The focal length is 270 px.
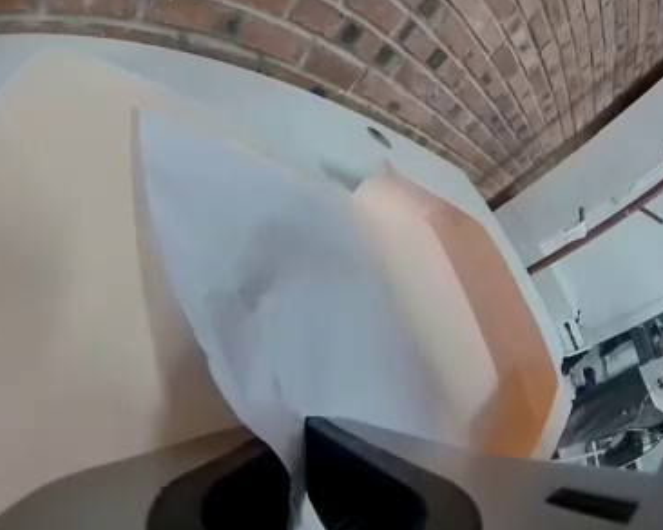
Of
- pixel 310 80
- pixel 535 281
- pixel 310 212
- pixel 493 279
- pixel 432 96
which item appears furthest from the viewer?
pixel 535 281

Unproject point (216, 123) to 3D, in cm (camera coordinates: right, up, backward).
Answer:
(-10.7, 13.7, -23.4)

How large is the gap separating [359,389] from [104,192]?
20.5 cm

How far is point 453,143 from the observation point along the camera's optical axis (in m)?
0.734

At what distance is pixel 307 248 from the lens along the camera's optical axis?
19.8cm

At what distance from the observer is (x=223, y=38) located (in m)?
0.298

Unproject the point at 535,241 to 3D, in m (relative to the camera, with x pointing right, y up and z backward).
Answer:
(0.900, 0.113, -1.083)

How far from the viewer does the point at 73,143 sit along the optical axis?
0.135 m

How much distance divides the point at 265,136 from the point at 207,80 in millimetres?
112

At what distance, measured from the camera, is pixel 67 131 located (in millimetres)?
136

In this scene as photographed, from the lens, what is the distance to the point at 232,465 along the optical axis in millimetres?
60

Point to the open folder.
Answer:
(22,366)

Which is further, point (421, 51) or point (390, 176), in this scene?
point (421, 51)

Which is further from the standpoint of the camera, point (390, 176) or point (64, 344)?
point (390, 176)

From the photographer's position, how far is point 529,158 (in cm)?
99.2

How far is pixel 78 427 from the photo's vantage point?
0.075 metres

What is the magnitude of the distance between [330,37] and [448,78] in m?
0.297

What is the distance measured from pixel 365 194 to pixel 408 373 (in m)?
0.189
